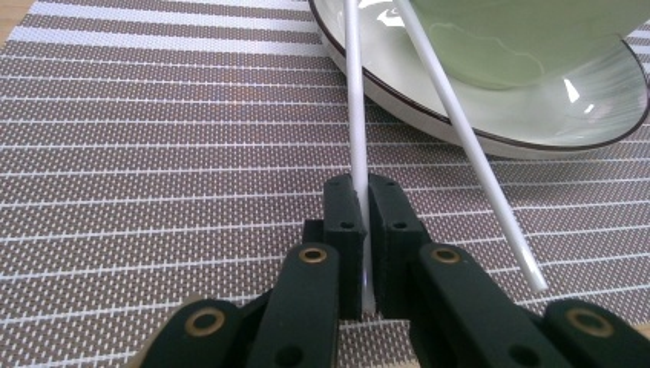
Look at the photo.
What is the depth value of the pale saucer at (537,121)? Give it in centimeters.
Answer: It's roughly 16.9 centimeters from the lens.
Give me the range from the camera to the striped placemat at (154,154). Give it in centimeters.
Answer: Roughly 13.1 centimeters from the viewpoint.
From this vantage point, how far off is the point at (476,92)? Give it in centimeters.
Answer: About 17.3 centimeters from the camera.
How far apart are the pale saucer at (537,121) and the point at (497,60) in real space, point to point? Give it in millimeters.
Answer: Looks like 44 millimeters.
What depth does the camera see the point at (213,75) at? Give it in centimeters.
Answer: 16.1 centimeters, roughly.
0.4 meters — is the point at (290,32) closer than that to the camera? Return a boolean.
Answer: true
